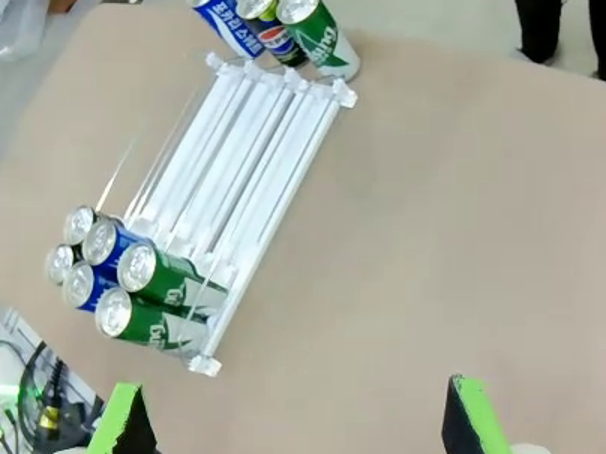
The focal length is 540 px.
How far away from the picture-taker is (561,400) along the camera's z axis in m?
0.446

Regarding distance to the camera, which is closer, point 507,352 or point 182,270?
point 507,352

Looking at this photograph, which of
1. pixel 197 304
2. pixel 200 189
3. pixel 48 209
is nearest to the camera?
pixel 197 304

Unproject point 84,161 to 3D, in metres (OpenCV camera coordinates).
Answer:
(-0.368, -0.111, 0.868)

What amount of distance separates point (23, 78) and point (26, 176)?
2398 millimetres

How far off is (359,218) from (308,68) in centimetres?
23.5

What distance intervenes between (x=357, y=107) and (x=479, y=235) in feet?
0.736

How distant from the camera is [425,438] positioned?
492mm

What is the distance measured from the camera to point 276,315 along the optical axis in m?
0.609

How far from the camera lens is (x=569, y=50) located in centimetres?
146.7

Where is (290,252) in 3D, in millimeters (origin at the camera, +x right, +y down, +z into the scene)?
(-15, 29, 627)

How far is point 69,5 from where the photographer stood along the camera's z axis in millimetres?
2861

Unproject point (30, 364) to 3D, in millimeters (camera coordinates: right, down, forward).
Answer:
(-533, 271, 956)

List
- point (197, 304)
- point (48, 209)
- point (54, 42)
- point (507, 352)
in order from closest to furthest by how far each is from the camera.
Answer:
point (507, 352) < point (197, 304) < point (48, 209) < point (54, 42)

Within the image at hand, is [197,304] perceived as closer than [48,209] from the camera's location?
Yes

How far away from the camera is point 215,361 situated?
24.29 inches

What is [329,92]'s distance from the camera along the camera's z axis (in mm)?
662

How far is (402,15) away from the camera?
1780mm

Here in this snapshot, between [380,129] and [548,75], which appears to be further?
[380,129]

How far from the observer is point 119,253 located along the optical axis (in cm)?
57.0

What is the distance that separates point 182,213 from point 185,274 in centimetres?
16.4

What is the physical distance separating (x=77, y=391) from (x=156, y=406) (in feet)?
1.197

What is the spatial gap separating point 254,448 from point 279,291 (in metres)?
0.180
